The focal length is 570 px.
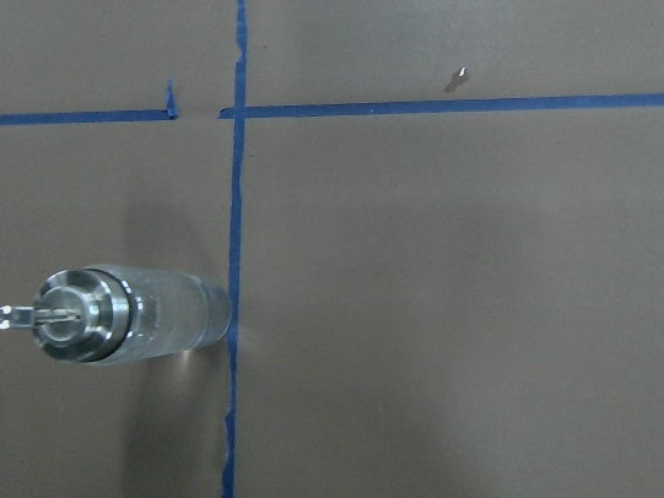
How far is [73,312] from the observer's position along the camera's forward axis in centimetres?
30.9

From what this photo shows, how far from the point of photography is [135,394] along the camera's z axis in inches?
18.96

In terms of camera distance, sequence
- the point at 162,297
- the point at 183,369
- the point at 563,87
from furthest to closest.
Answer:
the point at 183,369 > the point at 563,87 > the point at 162,297

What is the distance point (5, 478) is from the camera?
1.621ft

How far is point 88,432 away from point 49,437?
0.036 m

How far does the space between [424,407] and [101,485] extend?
27.4 cm

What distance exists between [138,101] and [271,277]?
0.198 metres

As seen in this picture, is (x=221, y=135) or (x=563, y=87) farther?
(x=221, y=135)

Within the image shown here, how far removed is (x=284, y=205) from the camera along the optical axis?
18.65 inches

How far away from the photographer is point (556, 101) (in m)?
0.444

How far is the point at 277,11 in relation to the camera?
48.7cm

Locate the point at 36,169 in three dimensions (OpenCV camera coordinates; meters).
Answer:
(-0.262, -0.071, 0.512)

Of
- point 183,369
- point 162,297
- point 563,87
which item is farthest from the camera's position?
point 183,369

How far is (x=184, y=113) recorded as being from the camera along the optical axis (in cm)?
49.4

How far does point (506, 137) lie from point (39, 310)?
349mm

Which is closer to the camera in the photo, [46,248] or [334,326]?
[334,326]

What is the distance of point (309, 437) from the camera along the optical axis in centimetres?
45.6

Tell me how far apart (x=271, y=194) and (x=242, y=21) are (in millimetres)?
156

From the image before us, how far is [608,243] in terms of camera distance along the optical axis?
43.1 cm

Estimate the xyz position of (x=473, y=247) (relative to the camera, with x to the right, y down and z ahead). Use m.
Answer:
(0.112, -0.001, 0.447)

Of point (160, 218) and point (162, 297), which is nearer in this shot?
point (162, 297)

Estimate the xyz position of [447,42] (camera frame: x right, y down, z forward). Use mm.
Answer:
(95, -171, 462)

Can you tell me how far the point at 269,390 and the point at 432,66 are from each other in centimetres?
29.7
